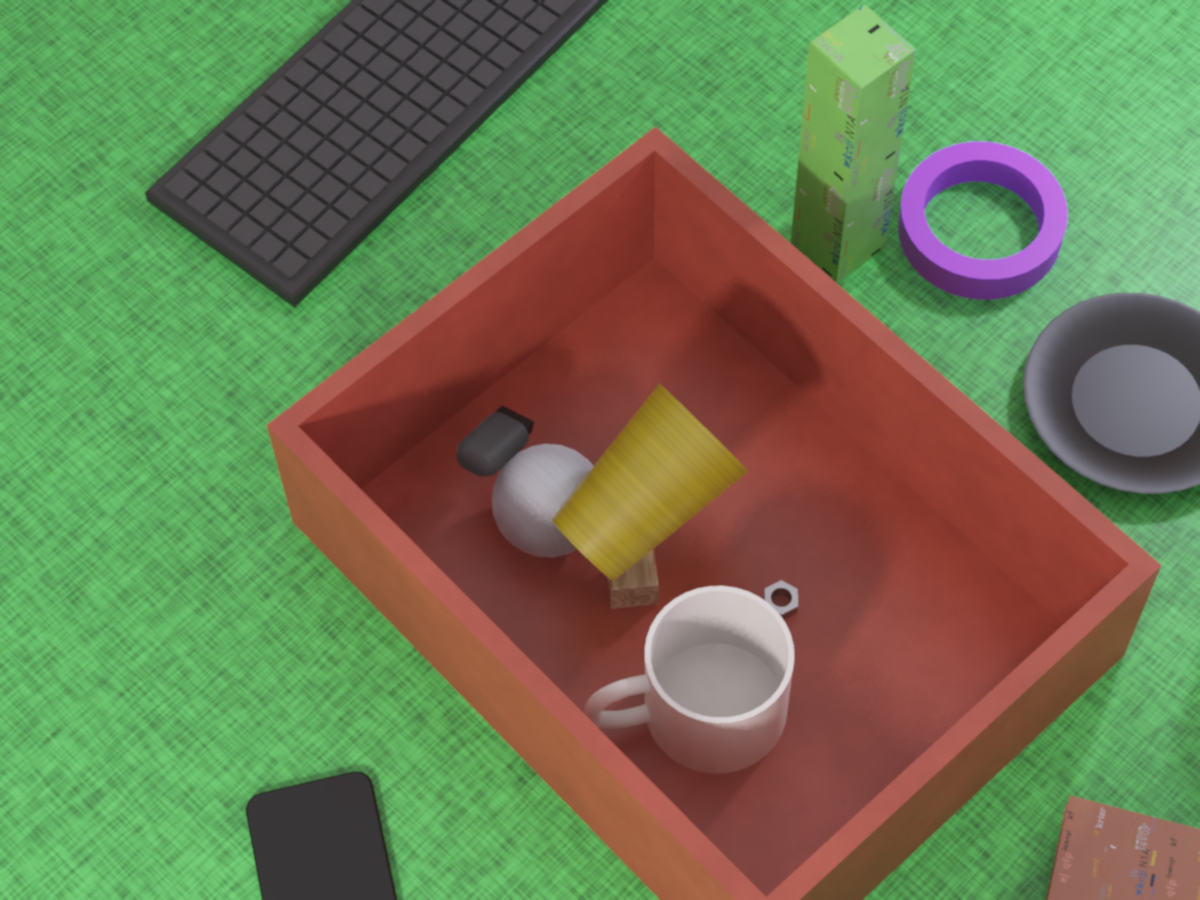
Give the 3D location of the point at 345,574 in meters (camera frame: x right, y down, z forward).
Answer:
(-0.151, 0.074, 1.492)

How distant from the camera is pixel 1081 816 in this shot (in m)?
1.40

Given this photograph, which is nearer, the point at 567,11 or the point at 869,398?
the point at 869,398

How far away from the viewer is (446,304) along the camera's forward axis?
1445 mm

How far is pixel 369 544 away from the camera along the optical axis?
139.8 centimetres

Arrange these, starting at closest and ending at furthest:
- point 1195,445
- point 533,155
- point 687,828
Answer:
point 687,828 < point 1195,445 < point 533,155

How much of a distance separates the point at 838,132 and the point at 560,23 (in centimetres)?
28.6

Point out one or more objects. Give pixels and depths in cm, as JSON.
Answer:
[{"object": "cup", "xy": [646, 485], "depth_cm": 139.7}]

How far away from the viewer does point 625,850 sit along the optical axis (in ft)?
4.55

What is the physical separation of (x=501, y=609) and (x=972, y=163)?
42.6 centimetres

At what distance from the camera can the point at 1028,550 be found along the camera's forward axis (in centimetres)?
144.5

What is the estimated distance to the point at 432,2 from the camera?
1685 millimetres

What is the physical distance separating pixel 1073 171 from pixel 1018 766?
1.368 feet

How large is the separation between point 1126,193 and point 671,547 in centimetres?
39.1

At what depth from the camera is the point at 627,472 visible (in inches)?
55.14

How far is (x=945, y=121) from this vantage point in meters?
1.65

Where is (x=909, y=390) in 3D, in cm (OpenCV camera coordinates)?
(17.7, -3.4, 143.3)

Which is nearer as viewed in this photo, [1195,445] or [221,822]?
[221,822]
